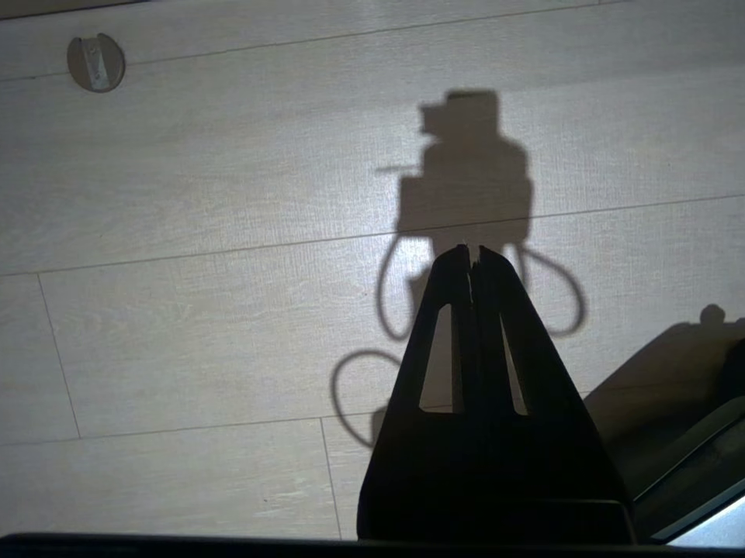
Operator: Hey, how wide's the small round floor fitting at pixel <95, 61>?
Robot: About 6.0 centimeters
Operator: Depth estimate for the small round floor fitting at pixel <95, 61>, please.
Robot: About 50.3 centimeters
